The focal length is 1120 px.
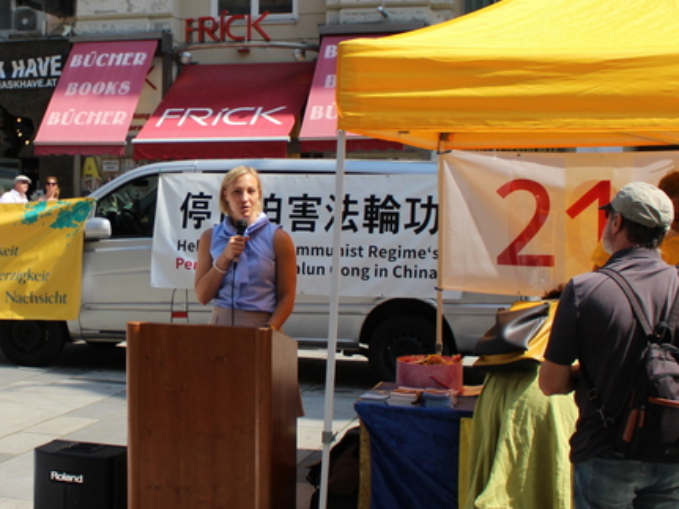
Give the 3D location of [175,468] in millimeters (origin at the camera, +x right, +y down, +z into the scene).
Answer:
(-748, 981, 5078)

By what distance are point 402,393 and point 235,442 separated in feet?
2.92

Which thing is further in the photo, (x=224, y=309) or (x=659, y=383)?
(x=224, y=309)

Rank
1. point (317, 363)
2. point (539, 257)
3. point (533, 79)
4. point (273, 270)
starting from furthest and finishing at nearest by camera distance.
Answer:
1. point (317, 363)
2. point (539, 257)
3. point (273, 270)
4. point (533, 79)

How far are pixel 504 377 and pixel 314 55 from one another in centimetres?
1396

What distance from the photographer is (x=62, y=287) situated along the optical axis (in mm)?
10814

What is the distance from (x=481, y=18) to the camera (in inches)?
213

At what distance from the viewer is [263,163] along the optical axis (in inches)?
426

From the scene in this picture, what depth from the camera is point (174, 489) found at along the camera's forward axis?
5.11m

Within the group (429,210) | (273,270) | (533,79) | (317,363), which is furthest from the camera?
(317,363)

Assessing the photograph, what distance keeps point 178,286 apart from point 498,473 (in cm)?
639

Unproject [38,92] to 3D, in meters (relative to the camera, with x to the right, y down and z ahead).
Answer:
(-5.23, -2.84, 18.94)

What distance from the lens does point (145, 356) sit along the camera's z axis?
506cm

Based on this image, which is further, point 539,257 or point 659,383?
point 539,257

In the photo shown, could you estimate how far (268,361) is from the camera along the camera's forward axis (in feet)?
16.3

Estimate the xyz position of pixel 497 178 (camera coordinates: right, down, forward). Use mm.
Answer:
(955, -470, 7145)

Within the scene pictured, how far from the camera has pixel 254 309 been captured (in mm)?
5840

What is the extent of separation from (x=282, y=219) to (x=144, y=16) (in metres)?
9.18

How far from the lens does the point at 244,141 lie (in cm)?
1691

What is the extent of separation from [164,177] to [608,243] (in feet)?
23.6

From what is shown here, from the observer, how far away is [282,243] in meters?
5.86

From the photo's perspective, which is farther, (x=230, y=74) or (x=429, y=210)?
(x=230, y=74)

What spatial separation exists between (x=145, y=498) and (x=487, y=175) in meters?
3.14
